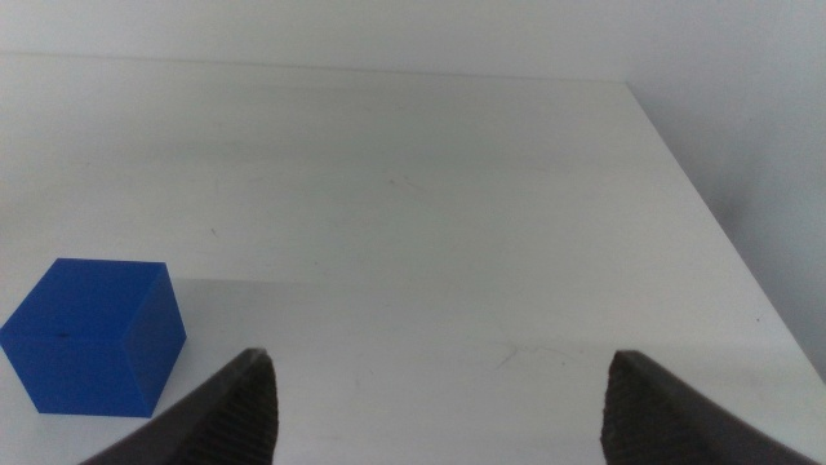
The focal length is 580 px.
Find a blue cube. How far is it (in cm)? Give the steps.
Pixel: (93, 336)
Endpoints: (89, 413), (96, 259)
Size in the image = √((96 − 89)² + (413 − 259)²) = 154 px
Actual size ≈ 6.9 cm
Distance from the camera = focal length × actual size ÷ size in the image = 580 × 6.9 ÷ 154 = 26.0 cm
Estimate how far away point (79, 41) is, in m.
0.61
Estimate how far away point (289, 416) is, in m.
0.27
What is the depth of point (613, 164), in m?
0.48
